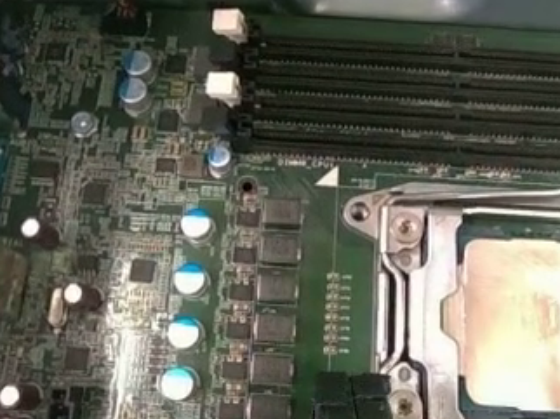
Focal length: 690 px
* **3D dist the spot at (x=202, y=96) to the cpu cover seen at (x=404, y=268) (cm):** 8
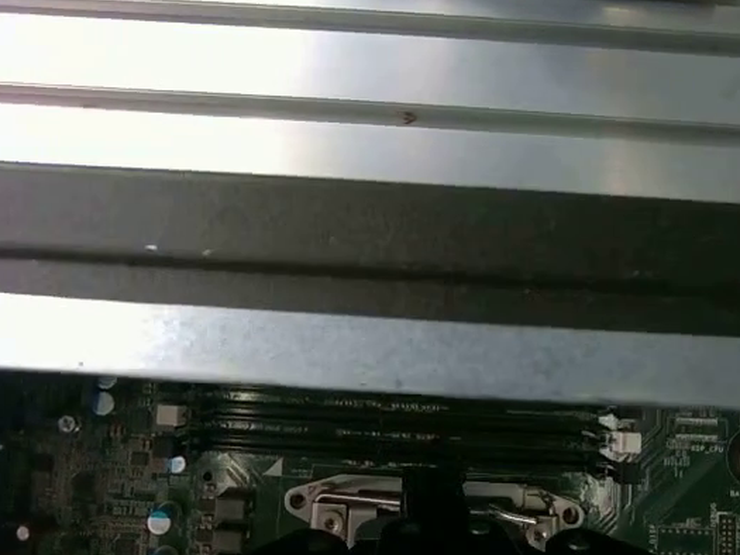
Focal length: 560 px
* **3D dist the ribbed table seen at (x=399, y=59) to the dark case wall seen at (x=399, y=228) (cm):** 20
